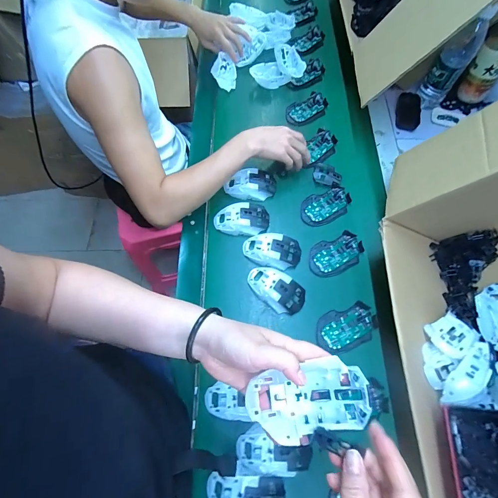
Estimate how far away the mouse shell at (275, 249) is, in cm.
59.0
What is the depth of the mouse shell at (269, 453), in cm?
45.9
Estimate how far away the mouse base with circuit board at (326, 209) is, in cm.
63.7
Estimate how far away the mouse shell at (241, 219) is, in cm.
61.8
